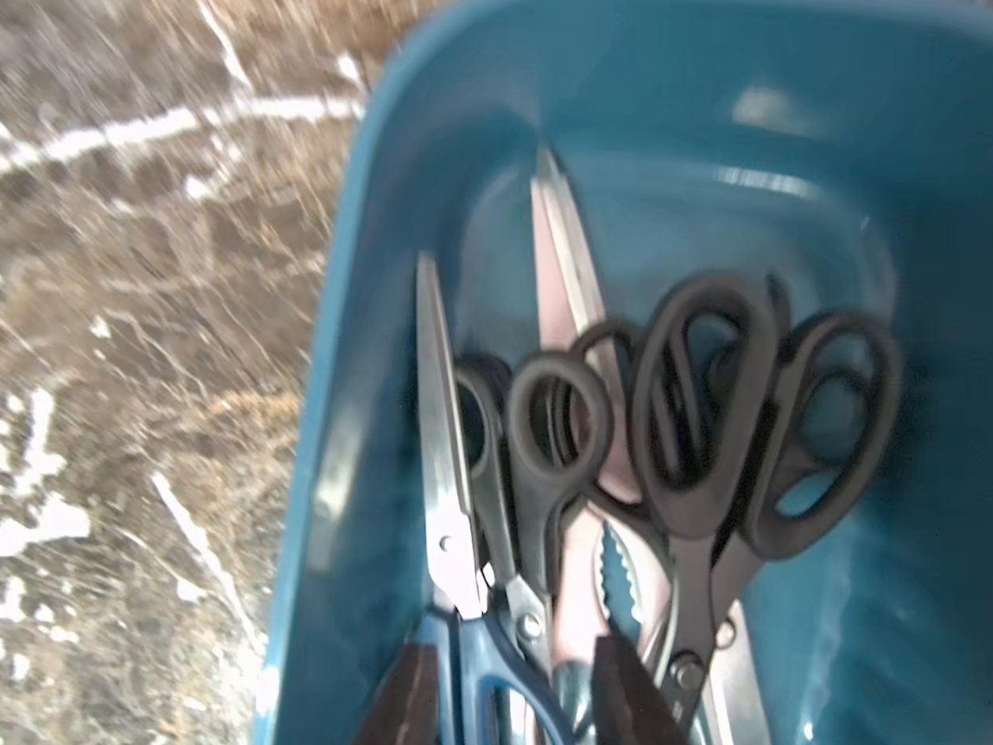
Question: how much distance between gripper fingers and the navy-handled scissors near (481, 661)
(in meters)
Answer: Looks like 0.067 meters.

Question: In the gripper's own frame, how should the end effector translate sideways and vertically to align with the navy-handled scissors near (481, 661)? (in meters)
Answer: The gripper should go 0.012 meters to the left and 0.051 meters down.

